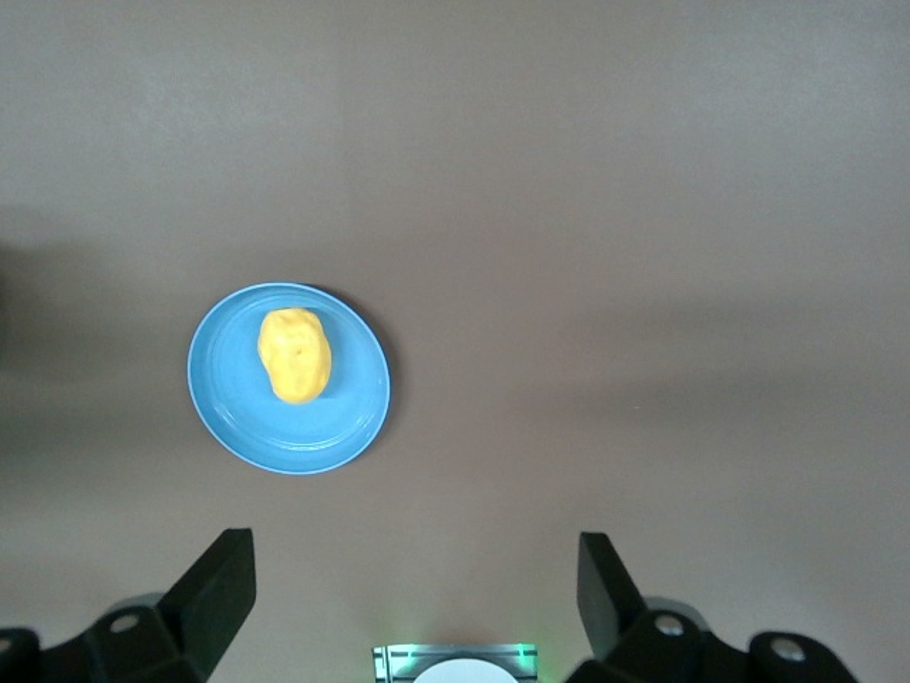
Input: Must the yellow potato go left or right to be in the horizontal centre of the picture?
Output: Right
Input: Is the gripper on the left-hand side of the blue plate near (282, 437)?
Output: No
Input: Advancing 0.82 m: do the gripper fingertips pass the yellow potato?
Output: Yes
